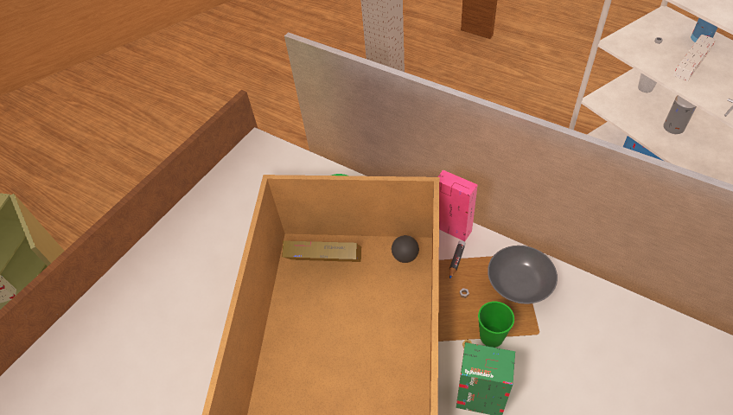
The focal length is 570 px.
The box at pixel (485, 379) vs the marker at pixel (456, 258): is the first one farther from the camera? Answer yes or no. no
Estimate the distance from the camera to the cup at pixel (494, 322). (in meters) 1.3 m
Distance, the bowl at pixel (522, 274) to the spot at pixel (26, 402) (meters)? 1.1 m
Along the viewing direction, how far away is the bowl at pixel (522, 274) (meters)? 1.3 m
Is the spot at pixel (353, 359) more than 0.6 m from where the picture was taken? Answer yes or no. yes
